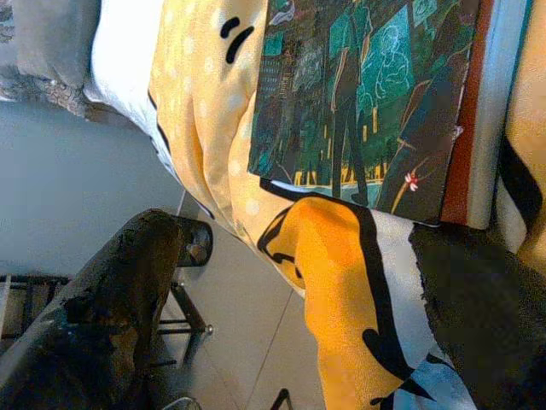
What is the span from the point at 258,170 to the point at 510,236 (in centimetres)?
13.2

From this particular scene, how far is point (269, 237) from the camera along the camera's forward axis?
19.4 cm

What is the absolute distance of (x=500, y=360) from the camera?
0.063 metres

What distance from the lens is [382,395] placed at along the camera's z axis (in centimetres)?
11.7

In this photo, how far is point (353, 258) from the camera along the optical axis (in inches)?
4.91

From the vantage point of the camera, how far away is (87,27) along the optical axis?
0.852m

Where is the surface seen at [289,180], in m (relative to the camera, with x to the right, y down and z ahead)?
(0.007, -0.010, 0.164)

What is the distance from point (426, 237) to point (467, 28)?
0.171 ft

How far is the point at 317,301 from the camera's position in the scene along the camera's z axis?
0.431ft

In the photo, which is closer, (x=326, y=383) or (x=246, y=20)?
(x=326, y=383)

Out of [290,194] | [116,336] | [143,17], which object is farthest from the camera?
[143,17]

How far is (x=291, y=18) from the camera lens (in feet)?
0.559

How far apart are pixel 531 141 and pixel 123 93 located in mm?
674

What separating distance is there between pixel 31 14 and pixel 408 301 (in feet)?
3.517

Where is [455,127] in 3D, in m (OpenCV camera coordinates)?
(0.045, -0.018, 0.085)

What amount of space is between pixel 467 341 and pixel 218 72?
198mm

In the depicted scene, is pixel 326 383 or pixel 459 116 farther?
pixel 326 383

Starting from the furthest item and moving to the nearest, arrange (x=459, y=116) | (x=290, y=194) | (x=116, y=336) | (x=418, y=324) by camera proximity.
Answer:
(x=290, y=194), (x=418, y=324), (x=459, y=116), (x=116, y=336)

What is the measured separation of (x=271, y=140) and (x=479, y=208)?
11.4cm

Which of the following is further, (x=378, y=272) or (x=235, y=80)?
(x=235, y=80)

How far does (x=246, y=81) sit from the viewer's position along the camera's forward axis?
0.670ft

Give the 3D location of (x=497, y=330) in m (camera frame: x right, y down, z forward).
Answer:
(0.042, 0.024, 0.064)

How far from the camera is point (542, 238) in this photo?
0.083 meters
